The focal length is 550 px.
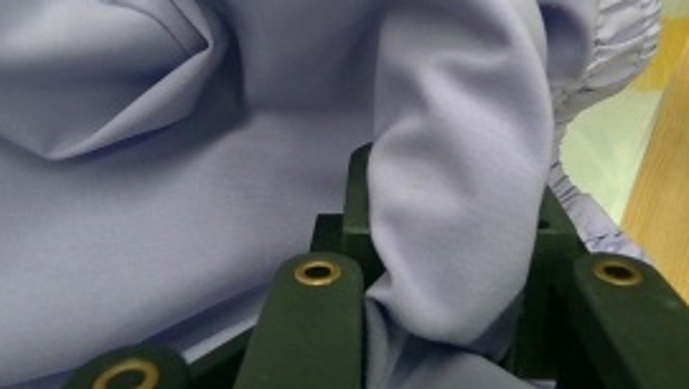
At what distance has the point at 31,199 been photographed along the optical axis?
14.4 centimetres

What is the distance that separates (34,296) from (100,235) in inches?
0.74

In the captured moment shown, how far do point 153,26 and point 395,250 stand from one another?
0.283 ft

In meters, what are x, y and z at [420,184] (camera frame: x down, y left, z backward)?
(-0.002, -0.011, -0.078)

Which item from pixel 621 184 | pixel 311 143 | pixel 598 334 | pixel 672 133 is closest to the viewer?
pixel 598 334

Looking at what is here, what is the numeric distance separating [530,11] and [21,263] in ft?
0.41

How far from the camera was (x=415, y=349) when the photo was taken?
0.253 ft

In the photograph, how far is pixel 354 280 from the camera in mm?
71

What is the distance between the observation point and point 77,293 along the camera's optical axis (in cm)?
12.8

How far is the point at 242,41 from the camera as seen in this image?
0.11 metres

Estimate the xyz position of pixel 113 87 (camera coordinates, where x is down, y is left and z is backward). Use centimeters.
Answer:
(-2.7, 5.8, -14.0)

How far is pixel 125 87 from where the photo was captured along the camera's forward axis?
140mm

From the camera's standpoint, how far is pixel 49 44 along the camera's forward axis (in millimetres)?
131

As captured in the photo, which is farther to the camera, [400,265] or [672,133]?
[672,133]

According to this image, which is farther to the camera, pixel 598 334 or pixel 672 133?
pixel 672 133

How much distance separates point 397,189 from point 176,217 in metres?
0.07

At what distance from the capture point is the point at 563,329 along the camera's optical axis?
7.6cm

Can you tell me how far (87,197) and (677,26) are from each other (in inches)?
10.82

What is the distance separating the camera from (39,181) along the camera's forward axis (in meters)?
0.15

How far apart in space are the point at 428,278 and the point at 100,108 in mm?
105

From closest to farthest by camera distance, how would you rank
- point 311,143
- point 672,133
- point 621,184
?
point 311,143
point 621,184
point 672,133

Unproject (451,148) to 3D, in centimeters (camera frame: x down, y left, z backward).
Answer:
(-0.7, -1.5, -7.7)
